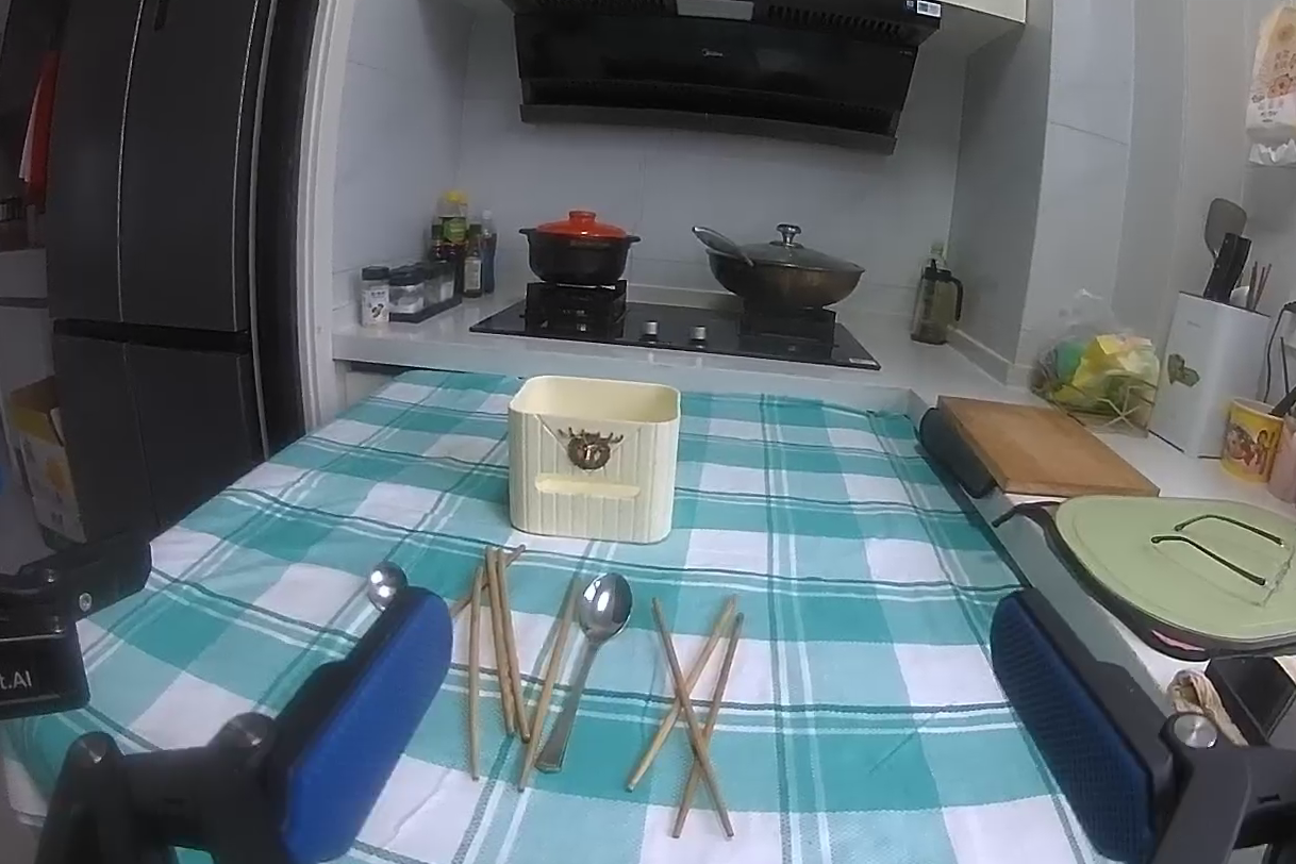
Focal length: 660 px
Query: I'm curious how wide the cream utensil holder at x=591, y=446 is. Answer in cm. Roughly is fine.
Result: approximately 16 cm
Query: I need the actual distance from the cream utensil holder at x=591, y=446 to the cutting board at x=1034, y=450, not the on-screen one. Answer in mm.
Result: approximately 535 mm
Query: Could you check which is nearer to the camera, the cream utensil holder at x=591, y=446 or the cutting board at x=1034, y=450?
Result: the cream utensil holder
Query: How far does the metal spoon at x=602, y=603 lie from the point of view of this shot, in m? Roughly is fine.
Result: approximately 0.50 m
